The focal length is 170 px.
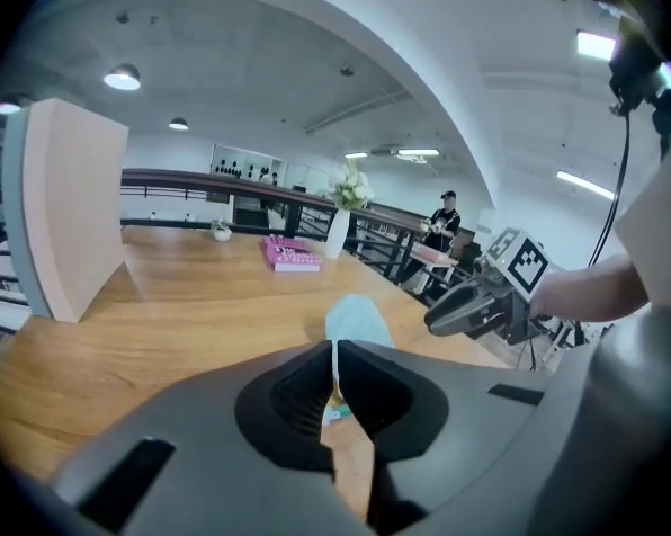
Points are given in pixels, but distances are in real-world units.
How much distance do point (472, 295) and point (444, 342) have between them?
237mm

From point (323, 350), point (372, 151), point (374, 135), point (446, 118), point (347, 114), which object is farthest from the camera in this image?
point (372, 151)

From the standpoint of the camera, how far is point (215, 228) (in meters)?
0.518

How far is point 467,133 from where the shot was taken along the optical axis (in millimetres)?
1353

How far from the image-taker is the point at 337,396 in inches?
8.25

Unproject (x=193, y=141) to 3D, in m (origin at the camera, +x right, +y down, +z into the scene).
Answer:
(-3.972, -3.484, 3.152)

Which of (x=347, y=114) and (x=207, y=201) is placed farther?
(x=207, y=201)

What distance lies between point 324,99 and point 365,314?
4.562 m

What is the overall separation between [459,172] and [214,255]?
5652mm

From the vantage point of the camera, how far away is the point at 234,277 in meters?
0.390

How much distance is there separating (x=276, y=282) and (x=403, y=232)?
158.0 cm

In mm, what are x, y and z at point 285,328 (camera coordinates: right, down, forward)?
(-92, 113, 301)

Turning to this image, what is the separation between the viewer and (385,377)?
0.068 metres

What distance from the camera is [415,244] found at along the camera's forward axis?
1.860m

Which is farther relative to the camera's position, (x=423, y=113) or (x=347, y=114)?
(x=347, y=114)

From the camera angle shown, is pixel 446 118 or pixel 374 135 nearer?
pixel 446 118

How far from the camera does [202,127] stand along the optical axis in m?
2.959

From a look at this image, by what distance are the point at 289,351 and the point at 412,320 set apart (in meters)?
0.444

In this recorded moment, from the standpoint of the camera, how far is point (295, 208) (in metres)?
0.881

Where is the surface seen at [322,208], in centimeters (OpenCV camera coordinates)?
(-7.5, -34.6, 95.6)

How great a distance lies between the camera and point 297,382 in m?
0.071

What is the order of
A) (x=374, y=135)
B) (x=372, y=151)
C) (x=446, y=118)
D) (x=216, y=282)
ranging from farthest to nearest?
(x=372, y=151)
(x=374, y=135)
(x=446, y=118)
(x=216, y=282)

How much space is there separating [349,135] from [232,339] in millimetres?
5790
